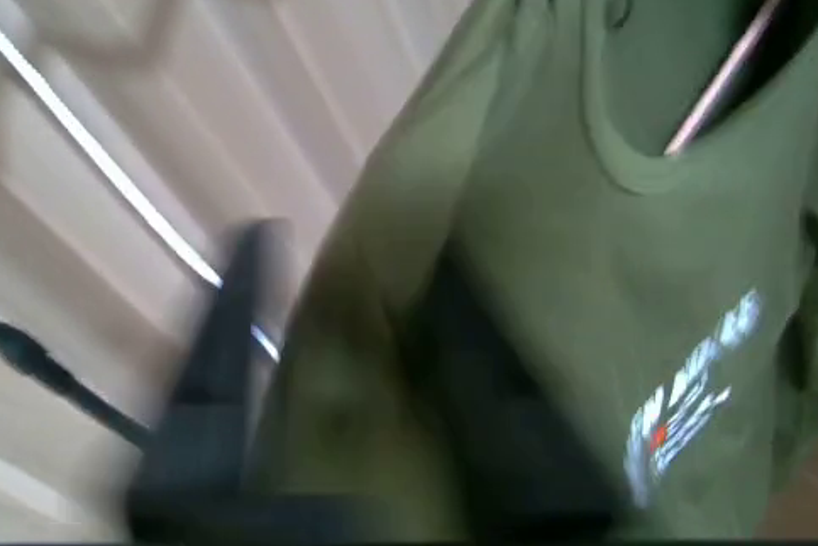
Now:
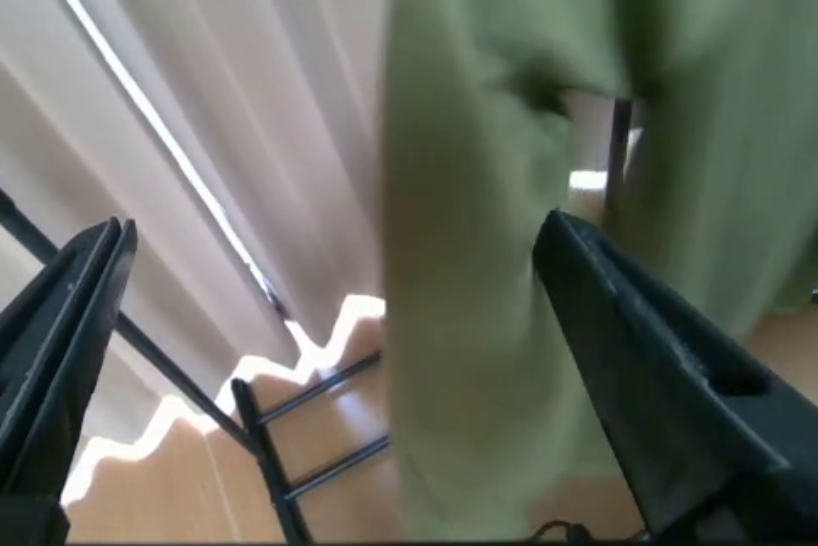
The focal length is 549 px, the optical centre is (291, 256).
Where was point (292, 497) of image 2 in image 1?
out of view
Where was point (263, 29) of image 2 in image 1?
[289, 172]
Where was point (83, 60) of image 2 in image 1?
[126, 226]
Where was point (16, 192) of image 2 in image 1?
[72, 348]
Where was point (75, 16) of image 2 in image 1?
[116, 192]
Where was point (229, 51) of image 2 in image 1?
[259, 196]
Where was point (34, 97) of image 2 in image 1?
[85, 261]
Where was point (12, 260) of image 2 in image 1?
[73, 409]
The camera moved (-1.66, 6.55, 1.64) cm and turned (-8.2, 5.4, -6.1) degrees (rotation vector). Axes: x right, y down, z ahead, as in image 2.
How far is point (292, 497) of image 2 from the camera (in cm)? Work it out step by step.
Match in image 1: out of view, so can't triangulate
Depth ≈ 95.3 cm
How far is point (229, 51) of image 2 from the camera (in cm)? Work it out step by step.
Match in image 1: (259, 196)
Lens distortion: small
Corrected for the turn = (259, 196) rotated by (8.2, -5.4, 6.1) degrees = (216, 108)
Parallax in y = 108 − 51 = 57 px
Pixels from centre = 108 − 256 = -148 px
Depth = (focal length × move down − pixels from centre × move ahead) / parallax = (549 × 6.55 − (-148) × 1.64) / 57 = (3595.95 − (-242.72)) / 57 = 3838.67 / 57 = 67.3 cm
